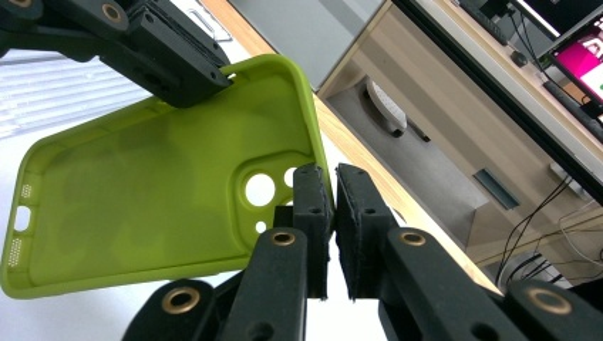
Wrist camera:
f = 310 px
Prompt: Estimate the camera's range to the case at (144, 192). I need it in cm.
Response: About 11.9 centimetres.

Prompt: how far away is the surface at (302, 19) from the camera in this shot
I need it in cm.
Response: About 149.5 centimetres.

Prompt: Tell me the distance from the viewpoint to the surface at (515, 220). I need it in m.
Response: About 1.355 metres.

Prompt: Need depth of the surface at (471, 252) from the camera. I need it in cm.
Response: About 158.3 centimetres.

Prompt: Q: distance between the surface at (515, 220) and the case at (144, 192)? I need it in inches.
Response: About 63.5 inches.

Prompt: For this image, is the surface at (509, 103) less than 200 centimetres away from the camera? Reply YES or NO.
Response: YES.

